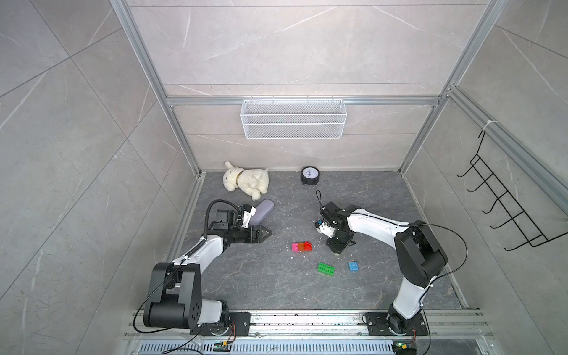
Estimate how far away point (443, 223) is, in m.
0.97
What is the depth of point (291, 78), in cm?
87.4
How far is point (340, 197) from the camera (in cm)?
111.0
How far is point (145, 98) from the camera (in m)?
0.84
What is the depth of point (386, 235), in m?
0.55
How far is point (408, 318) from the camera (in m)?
0.63
